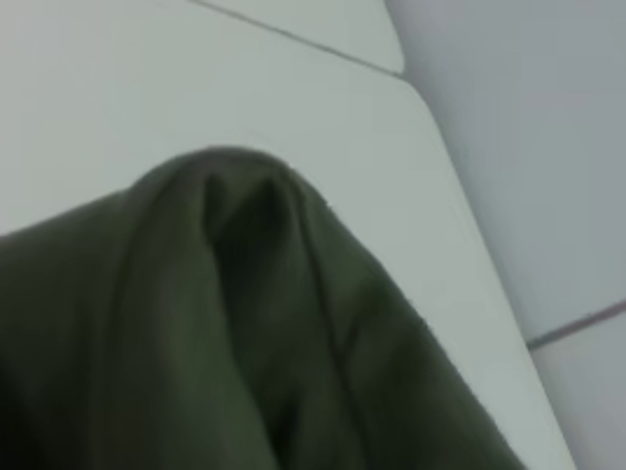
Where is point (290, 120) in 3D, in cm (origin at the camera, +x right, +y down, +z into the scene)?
(-1.1, -5.6, 69.9)

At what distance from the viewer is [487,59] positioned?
2.880ft

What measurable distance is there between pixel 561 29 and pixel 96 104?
0.396m

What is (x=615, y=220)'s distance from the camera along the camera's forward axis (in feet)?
2.751

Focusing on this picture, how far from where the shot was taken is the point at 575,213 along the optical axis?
84.9 centimetres

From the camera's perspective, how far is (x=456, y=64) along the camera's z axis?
88.8cm

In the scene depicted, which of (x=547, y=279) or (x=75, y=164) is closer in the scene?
(x=75, y=164)

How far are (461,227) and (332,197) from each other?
6.38 inches

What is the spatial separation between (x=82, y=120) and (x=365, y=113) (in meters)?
0.288

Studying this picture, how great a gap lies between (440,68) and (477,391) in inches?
9.16

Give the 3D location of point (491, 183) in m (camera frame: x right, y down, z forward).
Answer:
(0.109, -0.031, 0.874)

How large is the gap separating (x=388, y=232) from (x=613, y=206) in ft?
0.547

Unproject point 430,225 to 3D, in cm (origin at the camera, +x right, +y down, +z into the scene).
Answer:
(6.6, -0.5, 80.4)

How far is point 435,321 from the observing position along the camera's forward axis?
29.38 inches

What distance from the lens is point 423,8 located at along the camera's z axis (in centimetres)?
89.9

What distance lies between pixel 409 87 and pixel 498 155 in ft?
0.224

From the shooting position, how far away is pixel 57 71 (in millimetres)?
527

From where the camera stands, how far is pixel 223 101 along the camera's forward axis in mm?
642

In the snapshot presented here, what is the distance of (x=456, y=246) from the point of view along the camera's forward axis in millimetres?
827
